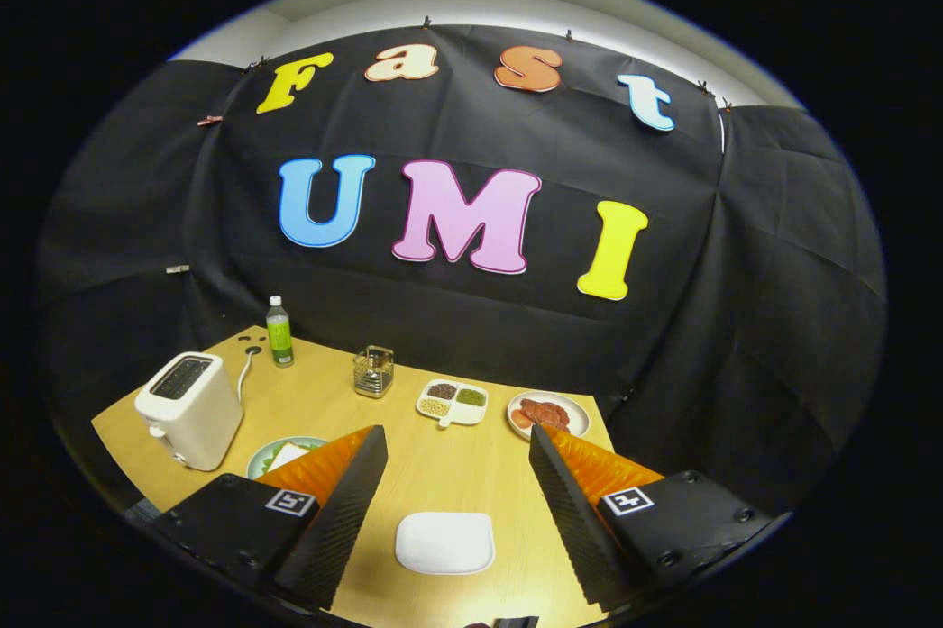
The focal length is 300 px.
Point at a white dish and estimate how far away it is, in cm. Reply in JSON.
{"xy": [466, 414], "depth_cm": 60.7}
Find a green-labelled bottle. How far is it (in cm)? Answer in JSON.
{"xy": [278, 315], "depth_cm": 64.4}
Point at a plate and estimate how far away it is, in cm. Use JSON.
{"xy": [578, 419], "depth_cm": 59.8}
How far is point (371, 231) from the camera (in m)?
0.74
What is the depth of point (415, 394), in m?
0.68
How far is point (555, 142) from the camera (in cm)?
60.8
